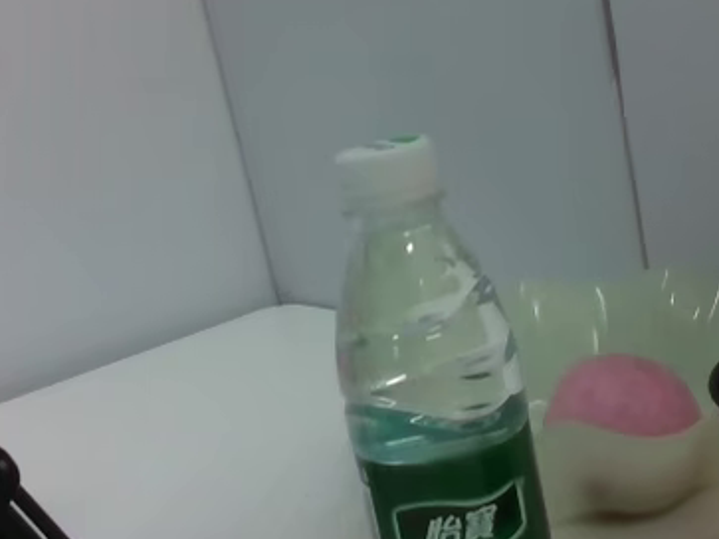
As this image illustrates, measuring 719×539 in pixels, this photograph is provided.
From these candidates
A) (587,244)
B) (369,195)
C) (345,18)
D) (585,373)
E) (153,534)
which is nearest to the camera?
(369,195)

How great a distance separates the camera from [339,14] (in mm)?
797

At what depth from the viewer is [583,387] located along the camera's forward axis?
1.556 feet

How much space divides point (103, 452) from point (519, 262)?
0.272 metres

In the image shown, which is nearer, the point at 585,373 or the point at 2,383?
the point at 585,373

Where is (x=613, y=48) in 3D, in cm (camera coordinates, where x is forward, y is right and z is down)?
(62.0, 13.1, -11.4)

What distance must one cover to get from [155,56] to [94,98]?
0.190 ft

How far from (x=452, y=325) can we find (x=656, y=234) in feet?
0.990

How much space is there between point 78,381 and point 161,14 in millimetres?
282

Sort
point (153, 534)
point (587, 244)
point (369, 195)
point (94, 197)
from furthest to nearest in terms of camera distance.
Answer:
point (94, 197)
point (587, 244)
point (153, 534)
point (369, 195)

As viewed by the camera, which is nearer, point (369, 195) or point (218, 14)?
point (369, 195)

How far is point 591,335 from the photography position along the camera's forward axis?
0.619 metres

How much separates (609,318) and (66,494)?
0.303 m

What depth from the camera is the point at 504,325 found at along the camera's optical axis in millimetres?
378

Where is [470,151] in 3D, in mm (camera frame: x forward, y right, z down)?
(735, 68, -73)

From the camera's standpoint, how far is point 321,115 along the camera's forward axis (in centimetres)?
85.1

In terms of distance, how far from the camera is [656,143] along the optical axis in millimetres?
615

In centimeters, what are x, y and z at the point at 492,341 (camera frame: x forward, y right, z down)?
(36.8, 4.1, 2.2)

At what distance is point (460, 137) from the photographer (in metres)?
0.739

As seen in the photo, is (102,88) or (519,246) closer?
(519,246)

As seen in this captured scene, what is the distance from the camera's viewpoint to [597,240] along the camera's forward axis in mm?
673

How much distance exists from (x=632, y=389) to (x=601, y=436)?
37mm

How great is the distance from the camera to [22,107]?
2.854 feet
